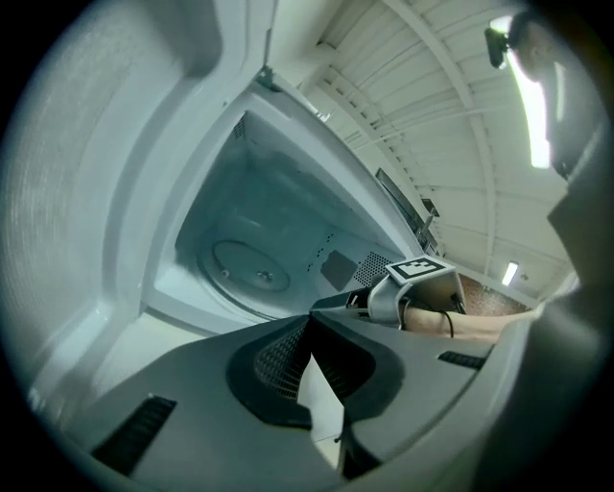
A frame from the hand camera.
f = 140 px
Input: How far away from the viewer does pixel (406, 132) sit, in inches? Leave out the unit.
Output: 59.8
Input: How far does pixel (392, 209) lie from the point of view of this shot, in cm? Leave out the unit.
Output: 16.2
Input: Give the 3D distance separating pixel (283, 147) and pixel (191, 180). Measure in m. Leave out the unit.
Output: 0.083
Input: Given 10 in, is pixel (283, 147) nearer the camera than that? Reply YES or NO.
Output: YES
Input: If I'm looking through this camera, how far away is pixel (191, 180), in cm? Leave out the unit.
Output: 8.4
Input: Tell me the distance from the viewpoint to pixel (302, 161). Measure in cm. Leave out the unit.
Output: 12.9
